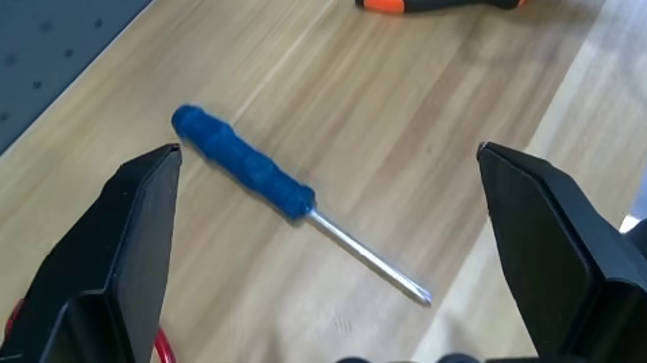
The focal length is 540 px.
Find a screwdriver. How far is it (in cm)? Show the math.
Position in the image: (205, 132)
Endpoints: (177, 111), (428, 305)
Size in pixels = √((428 − 177)² + (305 − 111)²) = 317 px
Physical size ≈ 15.4 cm
Depth = focal length × physical size / size in pixels = 540 × 15.4 / 317 = 26.2 cm
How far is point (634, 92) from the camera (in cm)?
28.1
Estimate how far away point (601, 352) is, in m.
0.087
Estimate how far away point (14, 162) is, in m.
0.280
